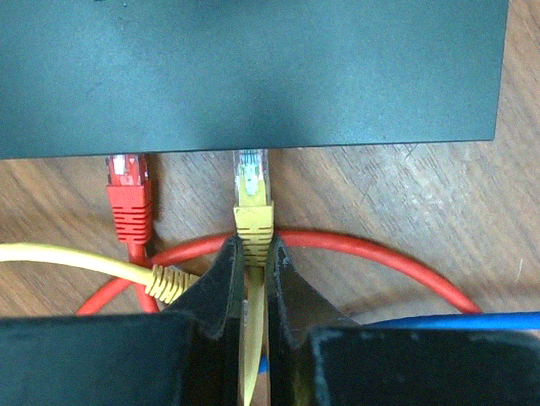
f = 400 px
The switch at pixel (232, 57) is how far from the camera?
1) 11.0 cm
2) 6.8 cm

1)

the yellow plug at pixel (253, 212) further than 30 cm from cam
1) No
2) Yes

1)

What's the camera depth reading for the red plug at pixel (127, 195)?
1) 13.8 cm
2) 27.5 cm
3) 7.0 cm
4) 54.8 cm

1)

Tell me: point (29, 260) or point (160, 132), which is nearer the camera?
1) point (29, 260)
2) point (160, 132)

2)

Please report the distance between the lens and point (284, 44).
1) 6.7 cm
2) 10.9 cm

2)

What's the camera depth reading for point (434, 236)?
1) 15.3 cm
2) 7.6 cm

1)

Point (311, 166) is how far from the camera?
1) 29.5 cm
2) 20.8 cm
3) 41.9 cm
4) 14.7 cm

4)

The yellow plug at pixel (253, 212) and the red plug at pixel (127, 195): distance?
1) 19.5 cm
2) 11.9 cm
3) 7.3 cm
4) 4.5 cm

4)

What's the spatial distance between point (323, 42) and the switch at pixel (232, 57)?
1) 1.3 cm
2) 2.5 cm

2)

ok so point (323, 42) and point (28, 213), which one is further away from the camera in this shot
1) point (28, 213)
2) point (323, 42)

1)

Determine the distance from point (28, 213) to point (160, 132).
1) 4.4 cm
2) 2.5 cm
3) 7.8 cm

3)

